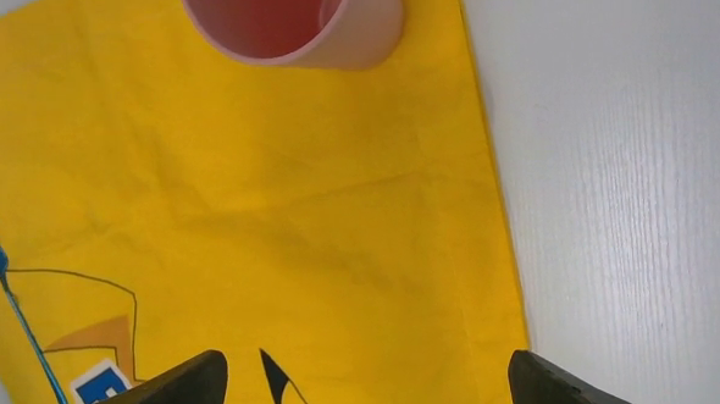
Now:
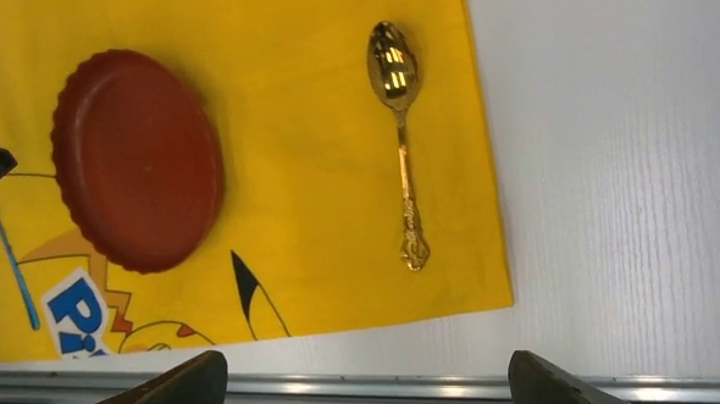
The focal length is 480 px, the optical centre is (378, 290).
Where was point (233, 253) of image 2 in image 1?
[262, 351]
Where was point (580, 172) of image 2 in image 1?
[604, 290]
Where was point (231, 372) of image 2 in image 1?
out of view
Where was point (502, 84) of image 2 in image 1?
[525, 206]
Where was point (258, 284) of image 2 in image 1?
[288, 380]
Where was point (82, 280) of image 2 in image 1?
[110, 369]
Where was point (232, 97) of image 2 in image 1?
[252, 207]
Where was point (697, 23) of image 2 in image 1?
[718, 158]
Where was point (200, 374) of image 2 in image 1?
on the gripper
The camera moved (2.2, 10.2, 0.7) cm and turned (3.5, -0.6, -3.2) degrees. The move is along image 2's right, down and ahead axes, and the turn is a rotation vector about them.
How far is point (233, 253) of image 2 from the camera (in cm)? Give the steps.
In image 1: (262, 351)
Lens distortion: small
Corrected for the turn = (262, 351) rotated by (-3.5, 0.6, 3.2) degrees = (262, 374)
Shift in y = 374 - 253 = 121 px
Pixels from centre = 374 - 290 = 84 px
Depth = (focal length · move down - pixels from centre · move ahead) / shift = (480 · 10.2 - 84 · 0.7) / 121 = (4896 - 58.8) / 121 = 4837.2 / 121 = 40.0 cm
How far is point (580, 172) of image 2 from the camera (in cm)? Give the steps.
In image 1: (604, 290)
Lens distortion: small
Corrected for the turn = (604, 290) rotated by (-3.5, 0.6, 3.2) degrees = (610, 332)
Shift in y = 332 - 172 = 160 px
Pixels from centre = 332 - 290 = 42 px
Depth = (focal length · move down - pixels from centre · move ahead) / shift = (480 · 10.2 - 42 · 0.7) / 160 = (4896 - 29.4) / 160 = 4866.6 / 160 = 30.4 cm
